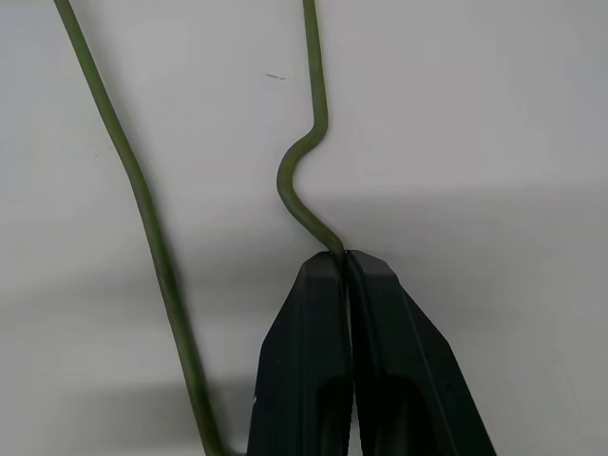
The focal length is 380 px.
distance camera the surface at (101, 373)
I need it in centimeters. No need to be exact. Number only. 9
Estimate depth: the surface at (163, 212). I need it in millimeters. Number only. 100
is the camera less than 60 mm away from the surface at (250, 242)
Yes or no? no
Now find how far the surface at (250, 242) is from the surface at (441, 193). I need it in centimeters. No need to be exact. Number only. 5
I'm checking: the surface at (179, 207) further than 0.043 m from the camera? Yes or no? yes
